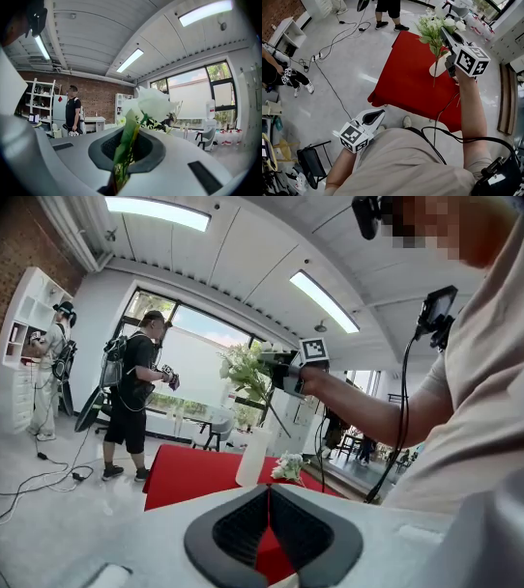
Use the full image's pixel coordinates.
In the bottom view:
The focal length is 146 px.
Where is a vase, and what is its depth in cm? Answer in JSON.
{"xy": [251, 455], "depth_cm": 53.9}
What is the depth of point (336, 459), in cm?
390.3
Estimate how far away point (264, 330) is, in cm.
288.4
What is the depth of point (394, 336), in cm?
187.3
